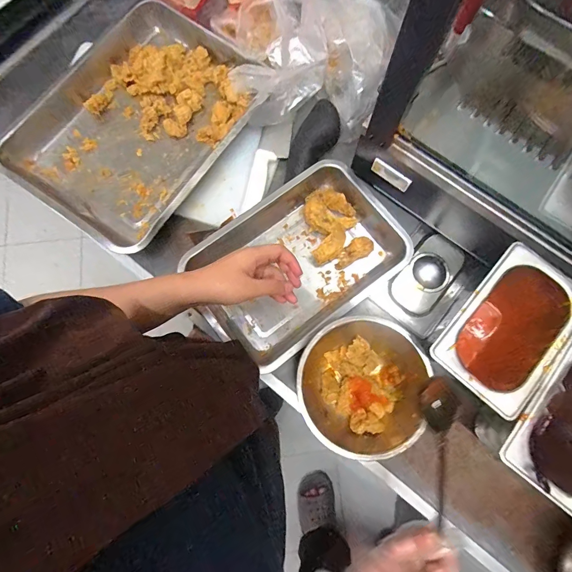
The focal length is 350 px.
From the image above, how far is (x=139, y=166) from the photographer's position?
0.565 metres

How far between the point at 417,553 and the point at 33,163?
709mm

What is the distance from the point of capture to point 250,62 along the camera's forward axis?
0.522m

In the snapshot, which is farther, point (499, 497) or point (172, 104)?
point (172, 104)

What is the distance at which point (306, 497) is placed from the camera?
3.784 ft

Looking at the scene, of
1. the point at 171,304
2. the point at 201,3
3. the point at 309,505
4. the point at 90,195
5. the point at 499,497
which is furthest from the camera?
the point at 309,505

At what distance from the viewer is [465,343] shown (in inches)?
19.56

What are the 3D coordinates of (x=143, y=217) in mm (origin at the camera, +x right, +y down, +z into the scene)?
(-222, -107, 541)

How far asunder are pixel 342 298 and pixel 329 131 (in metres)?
0.264

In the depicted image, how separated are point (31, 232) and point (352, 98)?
165.5 centimetres

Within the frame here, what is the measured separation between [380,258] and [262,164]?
9.51 inches

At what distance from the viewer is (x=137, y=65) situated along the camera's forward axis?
57.4 cm

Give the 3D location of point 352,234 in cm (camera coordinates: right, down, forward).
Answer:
(10.9, -8.5, 56.9)

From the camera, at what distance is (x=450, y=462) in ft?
1.604

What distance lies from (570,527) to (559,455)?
0.356ft

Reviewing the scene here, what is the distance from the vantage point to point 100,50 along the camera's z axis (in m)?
0.571

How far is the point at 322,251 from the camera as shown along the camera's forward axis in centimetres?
52.4

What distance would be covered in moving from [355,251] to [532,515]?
42.1 cm

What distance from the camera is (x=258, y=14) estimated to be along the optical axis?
59.1 cm

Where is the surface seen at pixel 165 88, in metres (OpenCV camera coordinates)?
(-0.198, -0.325, 0.572)

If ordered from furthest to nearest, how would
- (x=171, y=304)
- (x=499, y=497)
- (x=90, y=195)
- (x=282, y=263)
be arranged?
1. (x=90, y=195)
2. (x=499, y=497)
3. (x=282, y=263)
4. (x=171, y=304)

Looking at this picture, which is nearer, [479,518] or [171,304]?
[171,304]
